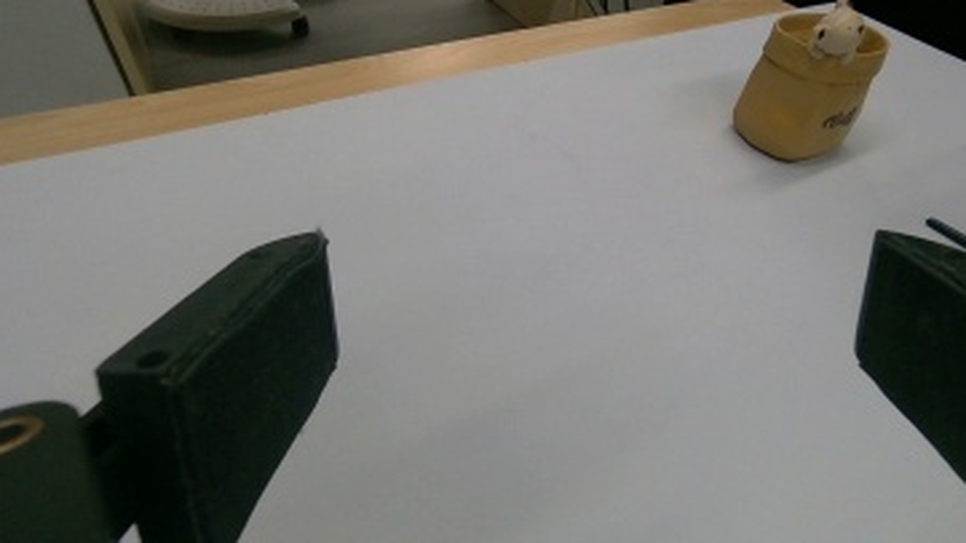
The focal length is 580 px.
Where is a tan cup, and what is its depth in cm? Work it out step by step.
Pixel: (796, 111)
Edges: (759, 62), (860, 111)
Size in pixels = √((860 - 759)² + (111 - 62)²) = 112 px
True size ≈ 7.3 cm
Distance = focal length × true size / size in pixels = 580 × 7.3 / 112 = 37.8 cm
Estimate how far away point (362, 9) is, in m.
2.00
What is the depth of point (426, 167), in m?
0.36
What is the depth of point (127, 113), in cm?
40.8
